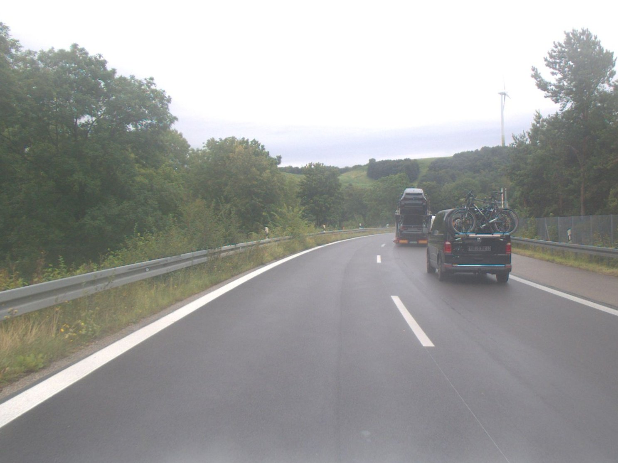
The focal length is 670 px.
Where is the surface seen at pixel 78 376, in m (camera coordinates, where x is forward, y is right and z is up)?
(6.57, -2.20, -1.31)

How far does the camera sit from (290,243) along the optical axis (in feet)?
106

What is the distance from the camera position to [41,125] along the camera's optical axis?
40398 millimetres

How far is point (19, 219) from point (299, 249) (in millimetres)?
18565

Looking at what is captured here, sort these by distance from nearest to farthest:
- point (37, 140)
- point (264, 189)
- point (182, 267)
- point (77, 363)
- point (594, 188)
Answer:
point (77, 363), point (182, 267), point (594, 188), point (37, 140), point (264, 189)

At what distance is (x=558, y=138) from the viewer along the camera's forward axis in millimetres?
39284

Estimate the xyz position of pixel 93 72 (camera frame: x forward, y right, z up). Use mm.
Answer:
(37832, -11944, 8420)

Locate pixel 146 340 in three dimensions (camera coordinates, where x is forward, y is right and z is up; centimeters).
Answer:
(833, -197, -127)

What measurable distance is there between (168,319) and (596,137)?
36.5 meters

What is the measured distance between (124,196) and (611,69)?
29.2 metres

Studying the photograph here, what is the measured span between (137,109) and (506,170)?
46.8m

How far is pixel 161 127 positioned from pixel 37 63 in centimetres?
740

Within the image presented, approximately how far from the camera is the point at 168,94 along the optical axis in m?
39.9

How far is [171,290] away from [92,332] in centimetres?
433

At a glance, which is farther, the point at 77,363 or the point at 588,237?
the point at 588,237

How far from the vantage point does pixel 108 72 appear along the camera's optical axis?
3820 centimetres

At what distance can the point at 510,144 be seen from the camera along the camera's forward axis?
71722 mm

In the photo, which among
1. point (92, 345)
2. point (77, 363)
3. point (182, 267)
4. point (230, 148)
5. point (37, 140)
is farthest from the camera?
point (230, 148)

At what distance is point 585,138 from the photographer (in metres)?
38.1

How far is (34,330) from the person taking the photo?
8.03 metres

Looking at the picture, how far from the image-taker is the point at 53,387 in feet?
20.3

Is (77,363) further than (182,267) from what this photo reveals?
No

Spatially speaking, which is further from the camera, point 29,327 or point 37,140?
point 37,140
